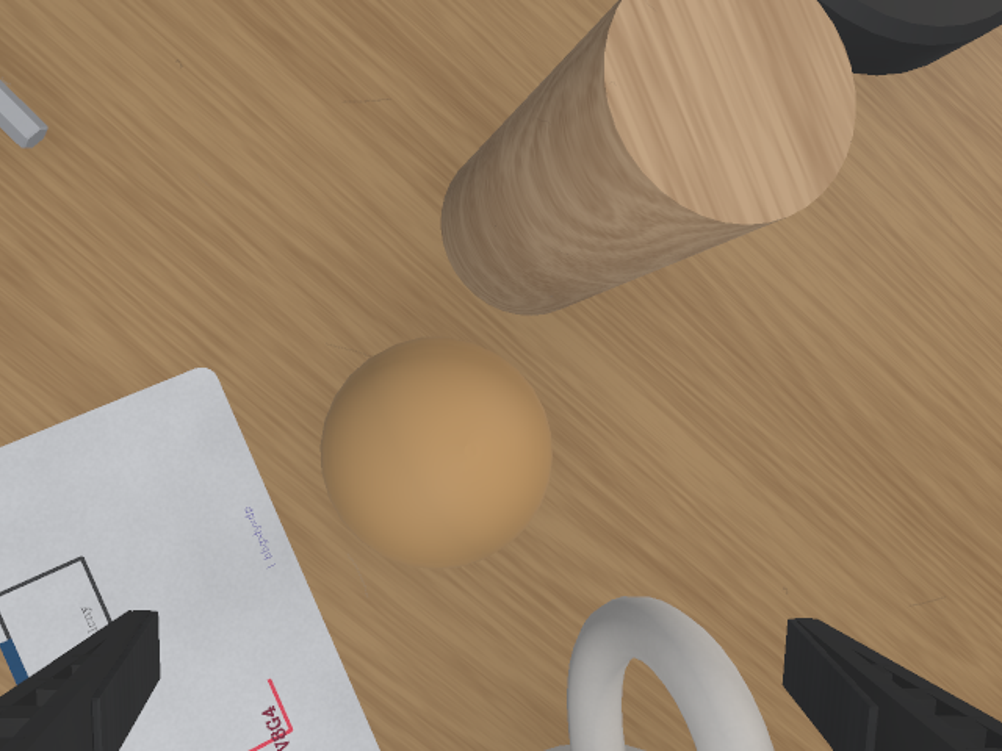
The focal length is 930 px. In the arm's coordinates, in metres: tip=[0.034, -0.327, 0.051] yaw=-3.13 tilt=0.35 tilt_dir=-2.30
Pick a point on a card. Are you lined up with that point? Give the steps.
Card: pixel (163, 545)
Going straight down, the gripper lands at: (425, 617)
Gap right in the picture ≈ -0.052 m
Gap up in the picture ≈ 0.016 m
Picture right, in the arm's axes = (cos(yaw), sin(yaw)) = (cos(-3.13), sin(-3.13)) = (-1.000, -0.012)
Picture up, in the arm's axes = (-sin(yaw), cos(yaw)) = (0.012, -1.000)
Move = gap right · picture right + gap up · picture up = -0.052 · (-1.000, -0.012) + 0.016 · (0.012, -1.000) = (0.052, -0.015) m
New position = tip + move = (0.034, -0.327) + (0.052, -0.015) = (0.086, -0.342) m
Distance to move = √(0.052² + (-0.015)²) = 0.054 m
Lined up (within 0.02 m)? 0.054 ≥ 0.02, so no
